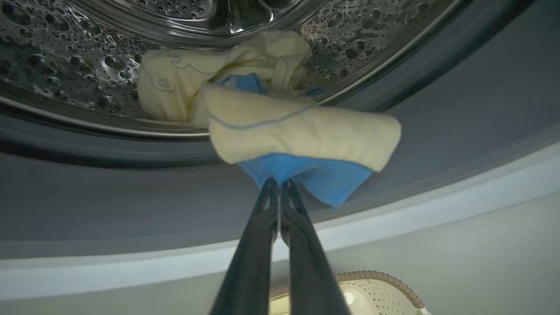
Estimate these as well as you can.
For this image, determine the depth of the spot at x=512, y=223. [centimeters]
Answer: 42.2 cm
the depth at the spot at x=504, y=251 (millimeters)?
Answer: 399 mm
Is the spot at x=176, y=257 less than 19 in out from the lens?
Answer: yes
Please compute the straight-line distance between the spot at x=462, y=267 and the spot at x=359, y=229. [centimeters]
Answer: 36.4 cm
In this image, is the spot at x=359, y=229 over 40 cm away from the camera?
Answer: no
